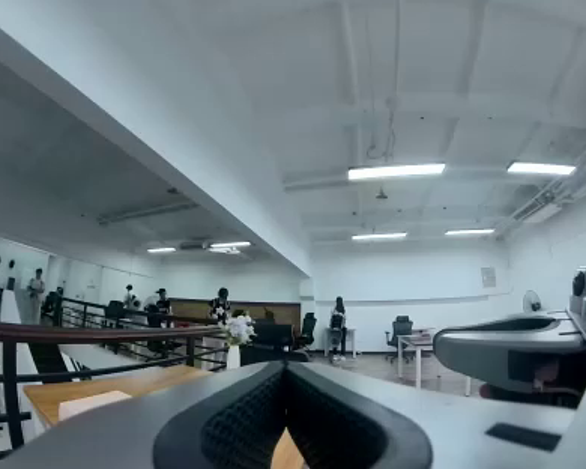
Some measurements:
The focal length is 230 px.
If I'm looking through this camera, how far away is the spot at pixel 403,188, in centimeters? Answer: 423.1 centimeters.
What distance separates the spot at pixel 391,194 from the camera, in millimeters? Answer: 4443 millimeters.
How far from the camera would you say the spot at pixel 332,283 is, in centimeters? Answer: 584.0 centimeters.
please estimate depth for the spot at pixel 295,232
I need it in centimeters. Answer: 476.4 centimeters.
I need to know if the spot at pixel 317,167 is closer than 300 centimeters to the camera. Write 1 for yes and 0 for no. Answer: 0
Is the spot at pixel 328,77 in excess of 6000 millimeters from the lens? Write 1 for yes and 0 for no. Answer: 0
